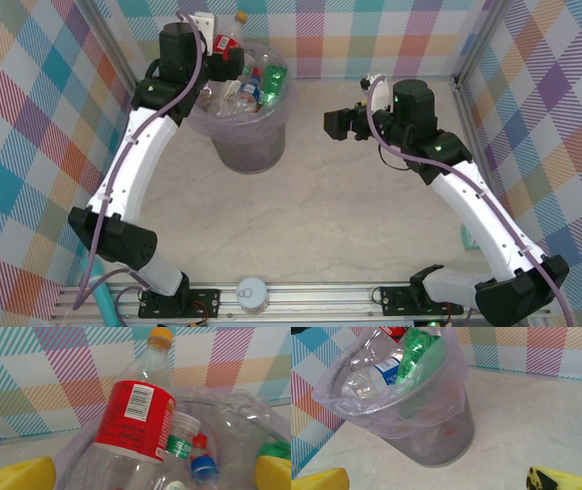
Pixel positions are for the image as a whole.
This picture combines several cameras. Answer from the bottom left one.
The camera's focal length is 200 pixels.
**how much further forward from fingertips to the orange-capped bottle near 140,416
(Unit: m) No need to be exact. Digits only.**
0.09

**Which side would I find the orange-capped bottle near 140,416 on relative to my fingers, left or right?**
left

